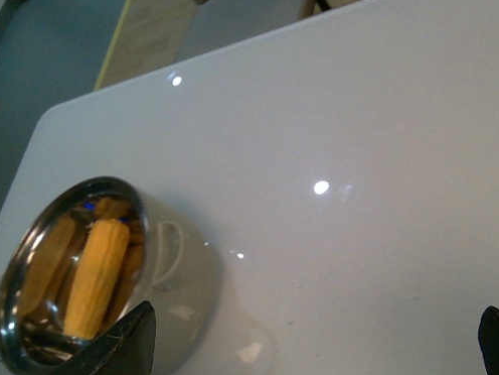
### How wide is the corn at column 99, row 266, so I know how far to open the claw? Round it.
I'd estimate 0.05 meters.

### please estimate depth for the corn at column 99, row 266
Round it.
The camera is 0.49 meters from the corn at column 99, row 266.

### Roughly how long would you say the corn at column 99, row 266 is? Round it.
0.15 meters end to end.

